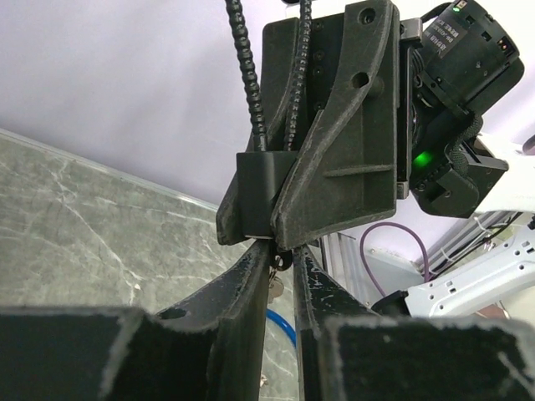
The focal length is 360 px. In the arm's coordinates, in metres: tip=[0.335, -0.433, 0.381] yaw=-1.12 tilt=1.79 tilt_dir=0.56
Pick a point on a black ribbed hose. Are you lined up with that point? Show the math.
Black ribbed hose: at (239, 31)
Going straight down, the gripper lands at: (281, 245)
Offset right in the image: about -0.047 m
Offset up in the image: about 0.027 m
Image right, in the arm's axes = (cos(yaw), sin(yaw)) = (cos(-1.12), sin(-1.12)) = (0.436, -0.900)
Image up, in the arm's axes = (-sin(yaw), cos(yaw)) = (0.900, 0.436)
Move = offset right * image right + offset up * image up = -0.047 * (0.436, -0.900) + 0.027 * (0.900, 0.436) = (0.004, 0.054) m
Goal = tip + move = (0.335, -0.433) + (0.004, 0.054) = (0.339, -0.379) m
Length of the move = sqrt(0.004^2 + 0.054^2) = 0.054 m
Lined up (within 0.02 m)? 0.054 >= 0.02, so no
